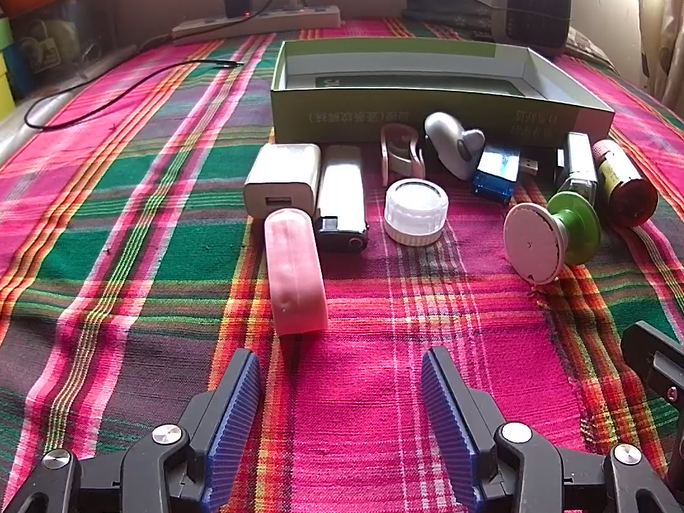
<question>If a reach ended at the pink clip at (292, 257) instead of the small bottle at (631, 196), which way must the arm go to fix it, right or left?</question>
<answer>Right</answer>
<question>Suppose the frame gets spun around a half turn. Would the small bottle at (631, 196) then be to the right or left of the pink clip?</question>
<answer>Left</answer>
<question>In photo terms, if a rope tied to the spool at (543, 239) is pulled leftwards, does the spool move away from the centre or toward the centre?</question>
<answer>Toward the centre</answer>
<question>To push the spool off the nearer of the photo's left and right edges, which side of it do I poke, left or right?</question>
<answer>Left</answer>
